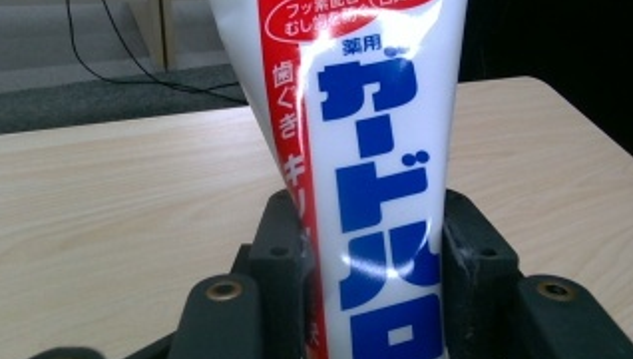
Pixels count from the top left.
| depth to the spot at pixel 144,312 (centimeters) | 25.2 |
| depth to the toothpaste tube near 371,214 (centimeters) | 8.3 |
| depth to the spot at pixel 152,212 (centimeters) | 30.0 |
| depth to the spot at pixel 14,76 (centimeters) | 131.8 |
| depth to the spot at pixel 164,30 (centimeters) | 142.2 |
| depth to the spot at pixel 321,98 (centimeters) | 8.2 |
